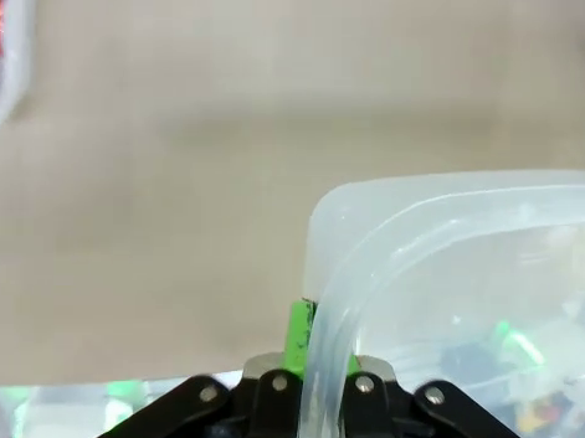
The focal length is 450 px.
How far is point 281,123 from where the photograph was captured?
1.277 feet

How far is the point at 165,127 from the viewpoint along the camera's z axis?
0.367 meters

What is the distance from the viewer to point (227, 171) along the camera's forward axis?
0.392 m

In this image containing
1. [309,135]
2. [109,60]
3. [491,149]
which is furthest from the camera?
[491,149]

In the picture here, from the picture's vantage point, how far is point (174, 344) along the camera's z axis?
0.433m

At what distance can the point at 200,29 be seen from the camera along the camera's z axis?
13.66 inches

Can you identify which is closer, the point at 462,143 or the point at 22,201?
the point at 22,201

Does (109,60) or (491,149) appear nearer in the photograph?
(109,60)

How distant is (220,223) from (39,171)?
0.172m

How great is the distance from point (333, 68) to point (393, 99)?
0.066m

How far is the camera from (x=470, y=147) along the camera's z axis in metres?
0.442

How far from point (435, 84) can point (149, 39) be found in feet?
0.877

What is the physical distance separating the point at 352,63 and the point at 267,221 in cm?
16.4

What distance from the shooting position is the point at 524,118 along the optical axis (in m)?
0.448

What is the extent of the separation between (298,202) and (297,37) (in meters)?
0.150

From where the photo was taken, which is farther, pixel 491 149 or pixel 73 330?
pixel 491 149

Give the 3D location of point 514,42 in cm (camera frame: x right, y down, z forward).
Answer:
(23.8, -18.9, 41.7)

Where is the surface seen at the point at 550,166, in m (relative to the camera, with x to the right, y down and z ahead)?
(0.310, -0.063, 0.478)

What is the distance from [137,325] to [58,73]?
24.7 centimetres

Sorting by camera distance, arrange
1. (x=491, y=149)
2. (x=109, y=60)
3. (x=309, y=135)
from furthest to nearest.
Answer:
(x=491, y=149)
(x=309, y=135)
(x=109, y=60)

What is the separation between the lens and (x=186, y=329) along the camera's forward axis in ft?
1.416

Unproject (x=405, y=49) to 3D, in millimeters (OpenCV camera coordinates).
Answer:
(106, -159, 393)

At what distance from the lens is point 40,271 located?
37.6cm
